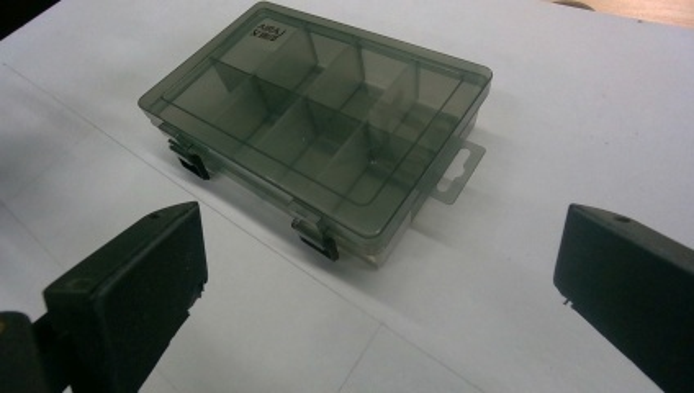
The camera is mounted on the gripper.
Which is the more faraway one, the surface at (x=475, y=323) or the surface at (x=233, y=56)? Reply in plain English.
Comparing the surface at (x=233, y=56) and the surface at (x=475, y=323), the more distant object is the surface at (x=233, y=56).
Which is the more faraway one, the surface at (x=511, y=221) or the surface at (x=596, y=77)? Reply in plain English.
Comparing the surface at (x=596, y=77) and the surface at (x=511, y=221), the more distant object is the surface at (x=596, y=77).
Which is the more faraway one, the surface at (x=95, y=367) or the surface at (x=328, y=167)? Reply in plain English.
Comparing the surface at (x=328, y=167) and the surface at (x=95, y=367), the more distant object is the surface at (x=328, y=167).
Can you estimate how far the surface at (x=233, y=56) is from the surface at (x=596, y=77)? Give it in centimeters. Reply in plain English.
The vector from the surface at (x=596, y=77) to the surface at (x=233, y=56) has a length of 26.4 cm.
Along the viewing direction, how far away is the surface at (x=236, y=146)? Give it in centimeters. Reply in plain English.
The estimated depth of the surface at (x=236, y=146) from the camera is 21.0 cm.
